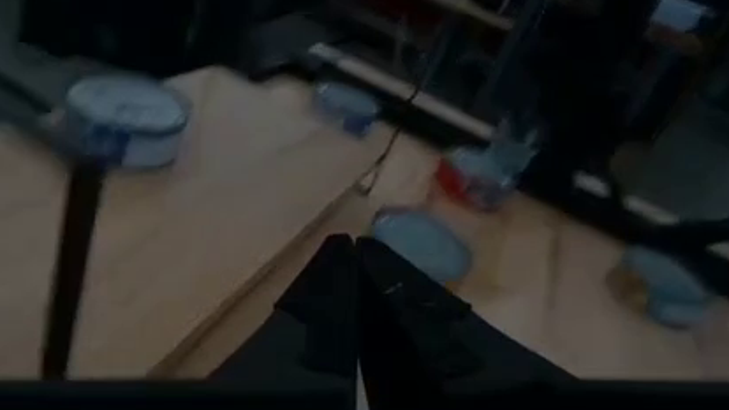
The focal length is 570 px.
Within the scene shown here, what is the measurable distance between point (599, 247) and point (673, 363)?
16.8cm

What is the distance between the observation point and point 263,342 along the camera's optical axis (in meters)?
0.065

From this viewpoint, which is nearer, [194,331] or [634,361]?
[194,331]

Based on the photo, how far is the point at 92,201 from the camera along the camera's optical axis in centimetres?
12.8

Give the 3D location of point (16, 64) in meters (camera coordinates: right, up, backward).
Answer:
(-1.455, 0.586, -2.213)

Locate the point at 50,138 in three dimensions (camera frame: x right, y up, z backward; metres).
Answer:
(-0.206, 0.043, -0.353)

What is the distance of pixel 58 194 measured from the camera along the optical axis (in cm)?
31.4

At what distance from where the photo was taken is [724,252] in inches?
29.44

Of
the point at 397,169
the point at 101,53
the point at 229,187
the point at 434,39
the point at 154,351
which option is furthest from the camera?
the point at 434,39

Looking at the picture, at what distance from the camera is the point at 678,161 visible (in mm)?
4102

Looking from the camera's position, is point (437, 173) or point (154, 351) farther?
point (437, 173)

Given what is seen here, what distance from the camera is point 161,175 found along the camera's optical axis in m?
0.373

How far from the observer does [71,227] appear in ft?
0.423

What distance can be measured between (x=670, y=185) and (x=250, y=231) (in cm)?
376.1

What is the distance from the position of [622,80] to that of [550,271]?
237 mm

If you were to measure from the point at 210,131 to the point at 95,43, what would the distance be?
234.6 cm

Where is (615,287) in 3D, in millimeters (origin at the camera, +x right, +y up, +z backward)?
(243, -80, -590)

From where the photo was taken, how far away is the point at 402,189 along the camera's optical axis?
1.963 ft

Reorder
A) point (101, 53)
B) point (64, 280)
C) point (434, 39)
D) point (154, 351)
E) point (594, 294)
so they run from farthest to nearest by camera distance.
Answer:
point (434, 39) → point (101, 53) → point (594, 294) → point (154, 351) → point (64, 280)

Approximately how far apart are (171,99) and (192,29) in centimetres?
213.4

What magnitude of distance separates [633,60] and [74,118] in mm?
596

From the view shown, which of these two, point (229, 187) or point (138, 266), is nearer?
point (138, 266)

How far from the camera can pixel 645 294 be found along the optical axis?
1.853 feet
